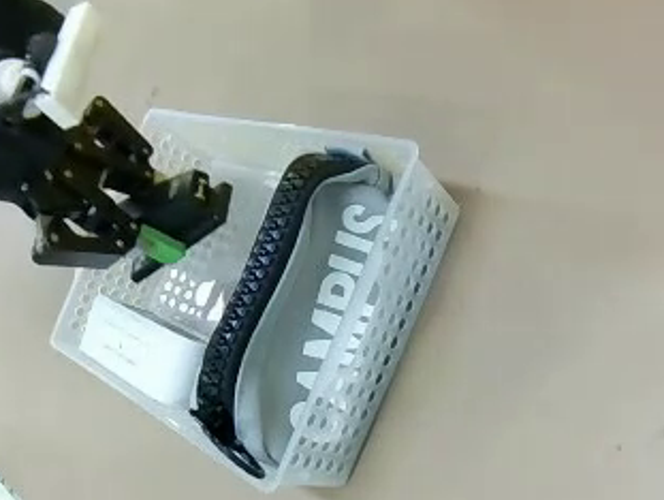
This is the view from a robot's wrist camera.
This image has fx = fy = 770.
From the camera, how far is the basket at pixel (410, 283)? Reply in plain English. By my estimate, the basket at pixel (410, 283) is 46.6 cm from the camera.
Seen from the camera, which is farther off, the pouch at pixel (327, 308) or the point at (210, 479)? Reply in plain English. Looking at the pouch at pixel (327, 308) and the point at (210, 479), the one further back is the point at (210, 479).
which one closer to camera, the point at (122, 191) or the point at (297, 41)? Reply in plain English. Measured from the camera, the closer of the point at (122, 191) and the point at (297, 41) is the point at (122, 191).
